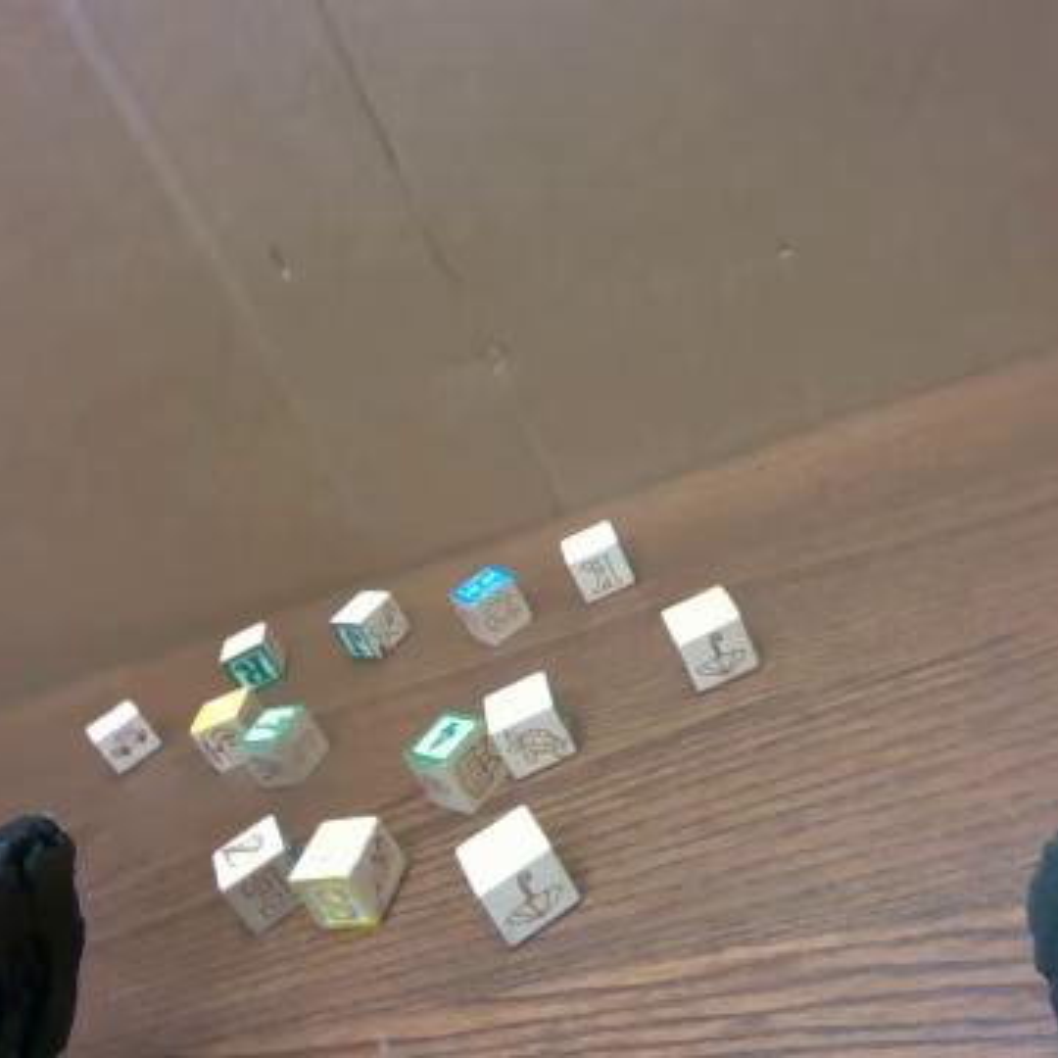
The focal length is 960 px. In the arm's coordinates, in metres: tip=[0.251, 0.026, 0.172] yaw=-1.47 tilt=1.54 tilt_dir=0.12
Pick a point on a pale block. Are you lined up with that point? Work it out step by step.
Pale block: at (524, 891)
Spot straight below the gripper: below the picture
Offset right in the picture ≈ -0.094 m
Offset up in the picture ≈ 0.171 m
Picture right, in the arm's axes = (cos(yaw), sin(yaw)) = (cos(-1.47), sin(-1.47)) = (0.101, -0.995)
Picture up, in the arm's axes = (-sin(yaw), cos(yaw)) = (0.995, 0.101)
Move = offset right * picture right + offset up * picture up = -0.094 * (0.101, -0.995) + 0.171 * (0.995, 0.101) = (0.161, 0.111) m
New position = tip + move = (0.251, 0.026) + (0.161, 0.111) = (0.412, 0.137) m
Distance to move = sqrt(0.161^2 + 0.111^2) = 0.196 m
Lined up (within 0.02 m)? 0.196 >= 0.02, so no
